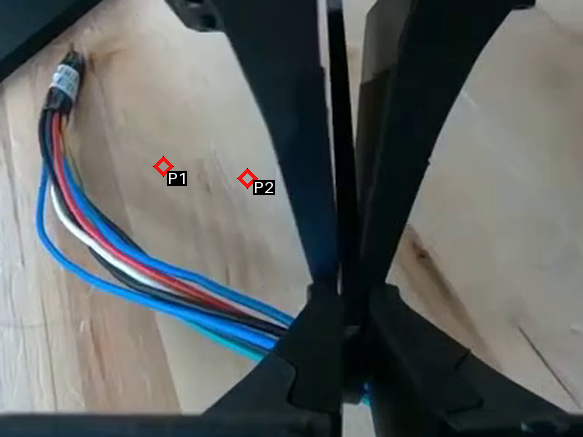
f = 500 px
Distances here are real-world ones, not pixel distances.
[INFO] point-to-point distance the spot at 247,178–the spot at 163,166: 37mm
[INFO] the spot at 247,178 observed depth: 185mm
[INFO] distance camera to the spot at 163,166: 198mm
